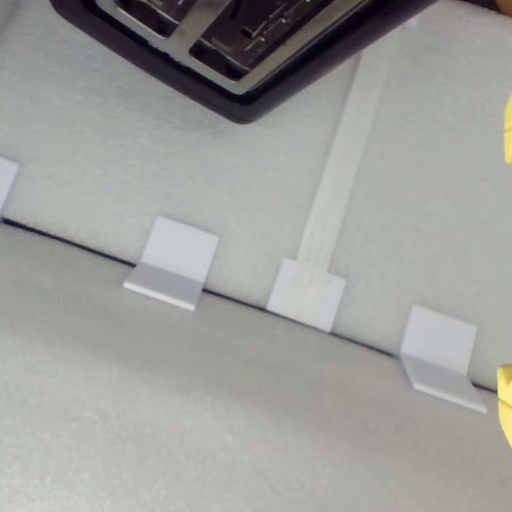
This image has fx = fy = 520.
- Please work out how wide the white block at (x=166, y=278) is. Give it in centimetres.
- about 7.5 cm
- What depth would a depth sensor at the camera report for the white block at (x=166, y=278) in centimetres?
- about 56.1 cm
